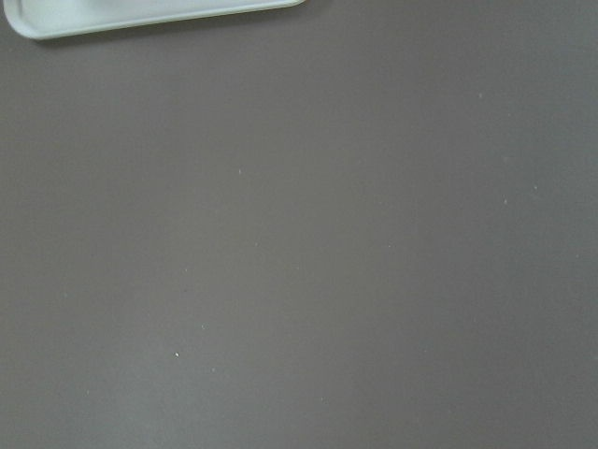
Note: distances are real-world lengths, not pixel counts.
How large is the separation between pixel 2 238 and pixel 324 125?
0.336 m

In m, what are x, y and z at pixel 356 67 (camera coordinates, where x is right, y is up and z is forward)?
(0.048, 0.133, 0.364)

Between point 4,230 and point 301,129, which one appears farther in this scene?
point 4,230

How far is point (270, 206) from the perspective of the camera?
1.253 feet

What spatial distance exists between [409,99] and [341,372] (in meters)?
0.239

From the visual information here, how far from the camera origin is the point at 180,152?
0.394 meters

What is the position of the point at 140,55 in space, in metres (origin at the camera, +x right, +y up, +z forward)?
(-0.145, 0.156, 0.396)

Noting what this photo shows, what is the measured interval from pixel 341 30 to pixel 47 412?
17.94 inches

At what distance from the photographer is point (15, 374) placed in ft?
1.421

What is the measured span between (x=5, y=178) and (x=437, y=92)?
41.3 cm

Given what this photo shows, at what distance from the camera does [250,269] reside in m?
0.388

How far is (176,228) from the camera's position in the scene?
398mm

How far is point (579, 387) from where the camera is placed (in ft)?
1.135

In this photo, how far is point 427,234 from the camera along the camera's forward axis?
361 millimetres

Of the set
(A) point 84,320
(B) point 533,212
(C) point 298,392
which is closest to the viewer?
(B) point 533,212

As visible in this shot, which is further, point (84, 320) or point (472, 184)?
point (84, 320)

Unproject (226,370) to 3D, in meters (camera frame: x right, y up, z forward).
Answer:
(-0.066, -0.131, 0.396)

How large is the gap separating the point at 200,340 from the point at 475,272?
248 millimetres

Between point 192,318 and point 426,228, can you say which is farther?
point 192,318

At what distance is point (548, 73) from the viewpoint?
339 mm

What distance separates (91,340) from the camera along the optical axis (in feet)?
1.370

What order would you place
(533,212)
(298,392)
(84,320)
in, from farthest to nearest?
1. (84,320)
2. (298,392)
3. (533,212)

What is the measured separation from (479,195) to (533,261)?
0.221 ft
